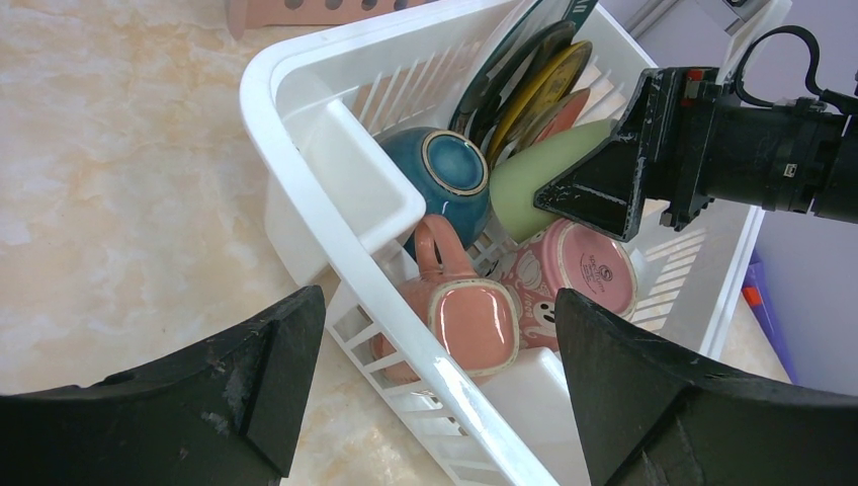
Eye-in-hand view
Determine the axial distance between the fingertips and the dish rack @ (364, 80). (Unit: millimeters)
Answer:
That'd be 189 mm.
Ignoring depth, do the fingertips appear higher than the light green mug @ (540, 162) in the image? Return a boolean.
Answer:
False.
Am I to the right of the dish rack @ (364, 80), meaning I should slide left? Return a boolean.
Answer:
true
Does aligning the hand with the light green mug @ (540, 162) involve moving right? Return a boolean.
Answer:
true
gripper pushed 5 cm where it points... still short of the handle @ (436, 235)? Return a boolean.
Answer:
true
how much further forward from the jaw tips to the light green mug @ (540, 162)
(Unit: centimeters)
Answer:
I'd say 17.6 cm.
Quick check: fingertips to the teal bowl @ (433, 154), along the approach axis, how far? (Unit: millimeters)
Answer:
About 193 mm along the axis.
